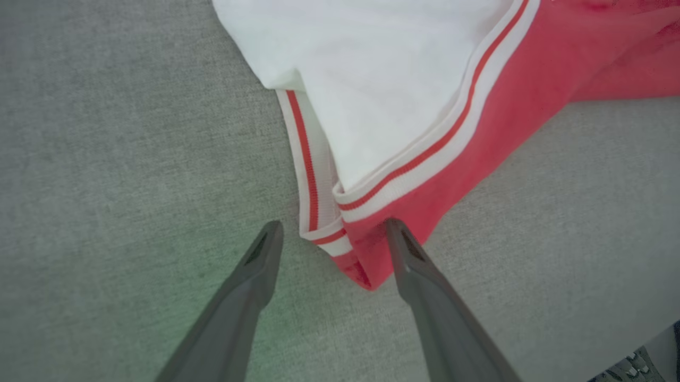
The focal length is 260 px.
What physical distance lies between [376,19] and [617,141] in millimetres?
180

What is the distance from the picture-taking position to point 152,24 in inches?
4.58

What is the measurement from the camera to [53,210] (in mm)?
114

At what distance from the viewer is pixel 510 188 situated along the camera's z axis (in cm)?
14.8

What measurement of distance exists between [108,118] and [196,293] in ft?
0.296

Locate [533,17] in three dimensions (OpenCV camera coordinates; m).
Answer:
(0.108, -0.092, 0.137)

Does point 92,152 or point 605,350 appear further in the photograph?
point 605,350

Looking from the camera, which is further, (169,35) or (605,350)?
(605,350)

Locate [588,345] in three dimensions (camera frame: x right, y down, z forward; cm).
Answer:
(16.4, 10.5, 15.9)

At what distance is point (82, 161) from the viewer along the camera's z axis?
0.116 m

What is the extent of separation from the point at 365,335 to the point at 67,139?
170 millimetres

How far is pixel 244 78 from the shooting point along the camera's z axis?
0.125 meters

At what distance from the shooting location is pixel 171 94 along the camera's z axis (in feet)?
0.396

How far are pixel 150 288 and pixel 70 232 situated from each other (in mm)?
44

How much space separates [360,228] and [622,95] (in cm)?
20.2

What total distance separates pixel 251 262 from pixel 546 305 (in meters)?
0.175

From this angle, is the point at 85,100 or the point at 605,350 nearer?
the point at 85,100

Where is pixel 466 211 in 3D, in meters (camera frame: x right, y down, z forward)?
(0.071, 0.015, 0.143)

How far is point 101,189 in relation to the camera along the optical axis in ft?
0.385

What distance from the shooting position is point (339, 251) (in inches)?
4.84

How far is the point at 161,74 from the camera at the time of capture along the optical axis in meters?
0.119
